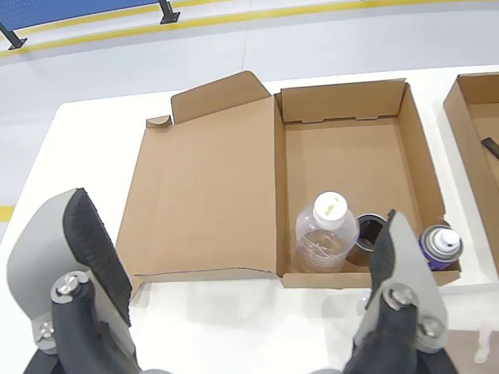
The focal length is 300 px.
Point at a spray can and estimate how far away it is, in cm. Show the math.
Pixel: (441, 243)
Opposite edges: (432, 225), (450, 264)
Size in pixels = sqrt((450 - 432)**2 + (264 - 225)**2) = 43 px
Physical size ~ 4.5 cm
Distance = focal length * physical size / size in pixels = 300 * 4.5 / 43 = 31.4 cm
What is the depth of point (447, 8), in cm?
184.0
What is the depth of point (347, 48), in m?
1.800
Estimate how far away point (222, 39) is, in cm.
203.3
